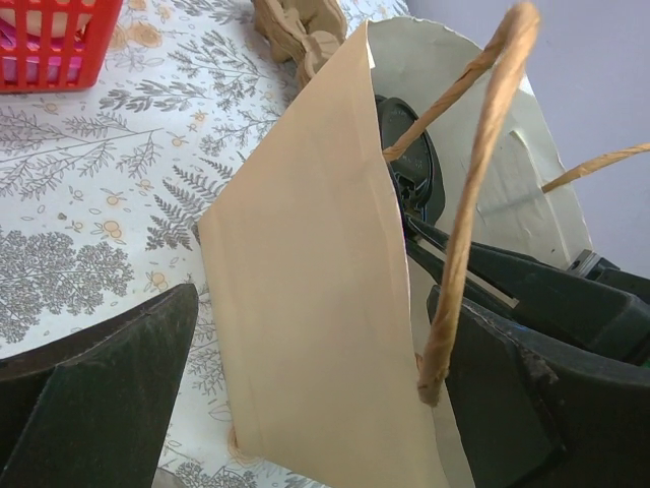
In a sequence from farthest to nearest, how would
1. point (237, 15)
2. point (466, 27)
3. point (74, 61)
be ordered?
1. point (466, 27)
2. point (237, 15)
3. point (74, 61)

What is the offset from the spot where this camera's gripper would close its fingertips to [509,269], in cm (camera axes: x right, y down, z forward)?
(8.2, -0.9, 1.7)

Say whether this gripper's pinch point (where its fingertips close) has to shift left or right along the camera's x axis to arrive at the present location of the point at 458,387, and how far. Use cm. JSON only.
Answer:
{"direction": "right", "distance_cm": 4.5}

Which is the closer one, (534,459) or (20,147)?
(534,459)

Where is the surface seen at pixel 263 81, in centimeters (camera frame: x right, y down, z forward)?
(-6.4, -19.8, 47.4)

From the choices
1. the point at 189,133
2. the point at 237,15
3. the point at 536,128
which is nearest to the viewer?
the point at 536,128

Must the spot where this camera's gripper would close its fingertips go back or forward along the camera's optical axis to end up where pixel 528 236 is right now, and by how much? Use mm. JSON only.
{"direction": "forward", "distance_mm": 66}

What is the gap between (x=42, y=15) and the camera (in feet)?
0.849

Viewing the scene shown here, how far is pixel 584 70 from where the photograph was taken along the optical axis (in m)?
0.538

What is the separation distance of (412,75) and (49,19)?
0.244 m

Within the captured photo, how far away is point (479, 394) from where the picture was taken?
106 mm

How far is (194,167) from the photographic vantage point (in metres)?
0.398

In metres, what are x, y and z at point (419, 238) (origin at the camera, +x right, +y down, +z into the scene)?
(0.054, -0.005, 0.209)

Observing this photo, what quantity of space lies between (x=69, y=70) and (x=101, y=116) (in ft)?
0.153

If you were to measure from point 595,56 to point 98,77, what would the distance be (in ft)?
1.978

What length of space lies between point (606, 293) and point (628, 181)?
52.2 centimetres

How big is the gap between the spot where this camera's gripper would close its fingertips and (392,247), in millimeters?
37

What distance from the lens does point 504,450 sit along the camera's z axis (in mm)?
92

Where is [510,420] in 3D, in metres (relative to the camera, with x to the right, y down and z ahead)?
(0.044, 0.039, 0.089)

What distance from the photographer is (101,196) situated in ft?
1.136

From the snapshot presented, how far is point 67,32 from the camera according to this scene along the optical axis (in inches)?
11.00

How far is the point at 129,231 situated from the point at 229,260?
0.346ft

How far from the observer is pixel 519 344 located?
0.294 feet

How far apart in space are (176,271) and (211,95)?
202mm

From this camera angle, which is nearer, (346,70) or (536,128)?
(346,70)

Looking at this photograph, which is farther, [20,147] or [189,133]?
[189,133]

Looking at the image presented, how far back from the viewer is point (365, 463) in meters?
0.197
